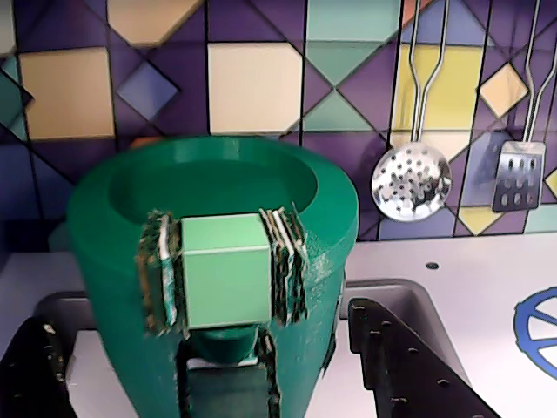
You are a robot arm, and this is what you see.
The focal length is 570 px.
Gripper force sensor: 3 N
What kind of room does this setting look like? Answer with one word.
Kitchen
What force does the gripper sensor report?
It reads 3 N
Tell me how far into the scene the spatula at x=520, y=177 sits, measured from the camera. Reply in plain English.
Roughly 38 centimeters.
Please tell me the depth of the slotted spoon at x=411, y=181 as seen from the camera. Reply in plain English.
The camera is 35 centimeters from the slotted spoon at x=411, y=181.
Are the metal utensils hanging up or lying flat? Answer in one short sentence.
The metal utensils are hanging up.
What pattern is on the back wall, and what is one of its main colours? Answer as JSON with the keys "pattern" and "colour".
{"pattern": "geometric tiles", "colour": "purple"}
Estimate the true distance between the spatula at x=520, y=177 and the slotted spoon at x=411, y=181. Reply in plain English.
Roughly 9 centimeters in a straight line.
